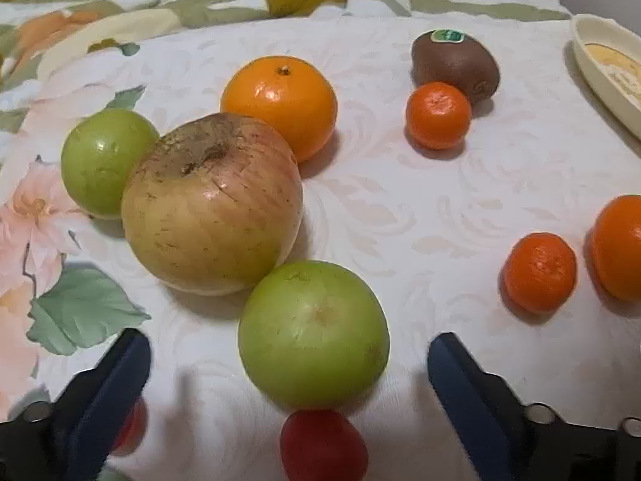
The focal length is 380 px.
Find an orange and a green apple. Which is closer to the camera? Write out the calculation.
Orange: at (280, 104), depth ≈ 16.5 cm
Green apple: at (314, 333), depth ≈ 10.6 cm
Compare the depths: 10.6 < 16.5
Closer to the camera: green apple
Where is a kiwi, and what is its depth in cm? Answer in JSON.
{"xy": [456, 64], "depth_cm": 19.2}
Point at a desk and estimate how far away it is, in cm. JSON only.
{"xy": [417, 224], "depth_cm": 17.7}
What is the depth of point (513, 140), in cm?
20.5
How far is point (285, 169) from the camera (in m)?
0.132
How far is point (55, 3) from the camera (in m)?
0.644
